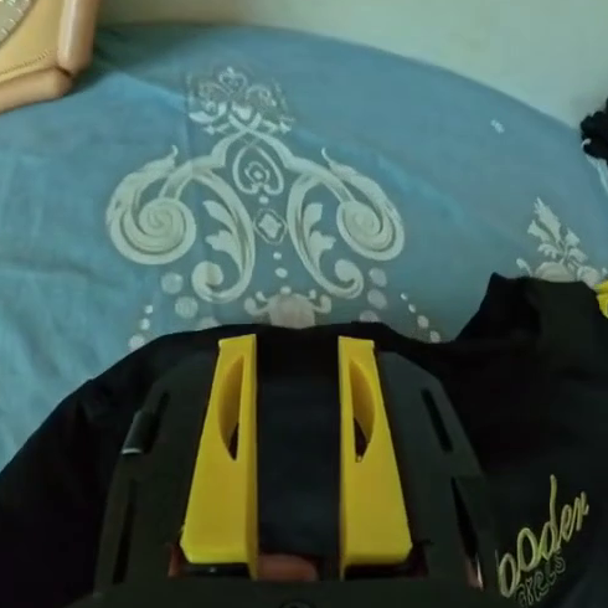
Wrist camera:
Q1. How far does the camera sit from the surface at 196,170?
A1. The camera is 33.0 cm from the surface at 196,170.

Q2. Give the depth of the surface at 37,209 relative to the camera.
A2. 27.1 cm.

Q3. I'd like the distance from the camera to the surface at 577,317.
A3. The camera is 39.0 cm from the surface at 577,317.

